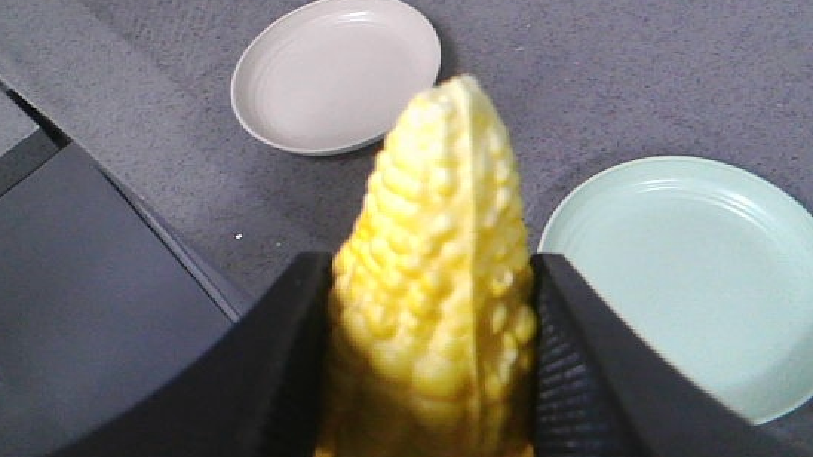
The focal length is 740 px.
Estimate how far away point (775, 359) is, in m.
0.470
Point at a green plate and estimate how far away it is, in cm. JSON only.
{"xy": [711, 261], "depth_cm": 52.0}
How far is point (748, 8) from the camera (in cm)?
67.3
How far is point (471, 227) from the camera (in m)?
0.103
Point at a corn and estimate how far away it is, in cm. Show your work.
Pixel: (430, 355)
Endpoints: (333, 289), (530, 289)
Span in pixels = 530 - 333 = 197 px
Actual span ~ 2.9 cm
Distance = focal length * actual span / span in pixels = 740 * 2.9 / 197 = 10.9 cm
